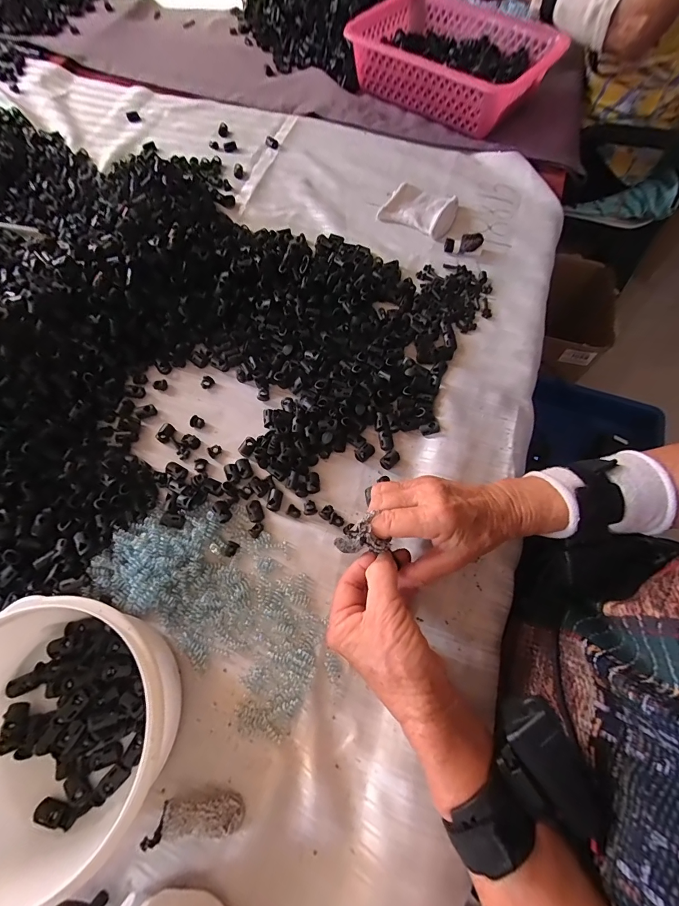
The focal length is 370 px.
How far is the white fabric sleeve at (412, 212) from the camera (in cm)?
48.4
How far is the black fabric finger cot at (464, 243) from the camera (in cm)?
46.0
